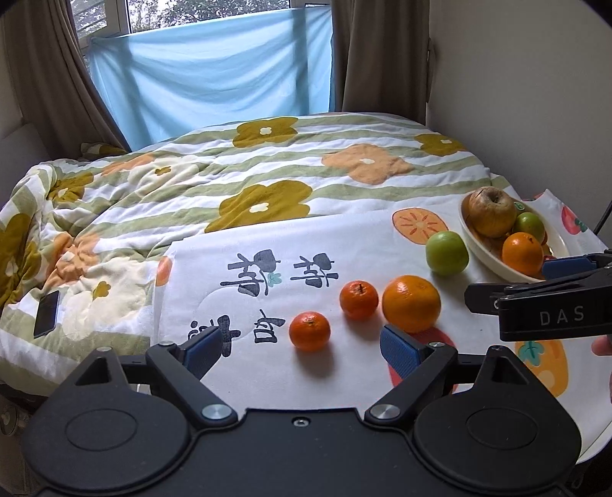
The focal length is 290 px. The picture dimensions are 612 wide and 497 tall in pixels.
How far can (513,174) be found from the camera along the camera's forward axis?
0.889 meters

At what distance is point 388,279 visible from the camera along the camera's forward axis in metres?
0.312

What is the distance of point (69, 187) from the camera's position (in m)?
0.824

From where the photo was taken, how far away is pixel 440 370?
0.079m

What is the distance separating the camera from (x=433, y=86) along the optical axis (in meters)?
1.183

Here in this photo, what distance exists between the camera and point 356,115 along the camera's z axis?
3.714ft

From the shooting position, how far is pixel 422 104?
1.296 meters

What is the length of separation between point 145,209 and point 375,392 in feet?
2.717

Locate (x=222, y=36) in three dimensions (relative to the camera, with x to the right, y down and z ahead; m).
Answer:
(-0.402, -1.160, 1.062)

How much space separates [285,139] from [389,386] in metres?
1.002

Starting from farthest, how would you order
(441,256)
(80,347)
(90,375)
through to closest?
(80,347)
(441,256)
(90,375)

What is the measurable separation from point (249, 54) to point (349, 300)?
148.1 centimetres

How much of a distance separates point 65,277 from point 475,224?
94.7 cm

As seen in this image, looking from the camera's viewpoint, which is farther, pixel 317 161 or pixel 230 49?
pixel 230 49

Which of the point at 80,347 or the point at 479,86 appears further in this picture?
the point at 479,86

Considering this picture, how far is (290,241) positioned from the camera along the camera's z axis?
0.362 m

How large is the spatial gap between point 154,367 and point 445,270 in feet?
0.977

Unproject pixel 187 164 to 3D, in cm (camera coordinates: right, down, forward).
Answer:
(-41.0, -36.2, 93.0)

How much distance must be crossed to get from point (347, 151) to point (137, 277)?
2.556 feet

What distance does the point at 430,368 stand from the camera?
8.1 centimetres

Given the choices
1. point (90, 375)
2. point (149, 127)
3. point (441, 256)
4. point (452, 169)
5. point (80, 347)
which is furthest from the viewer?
point (149, 127)

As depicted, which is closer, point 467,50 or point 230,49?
point 467,50

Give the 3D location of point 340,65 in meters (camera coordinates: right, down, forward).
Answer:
(0.206, -1.046, 1.217)
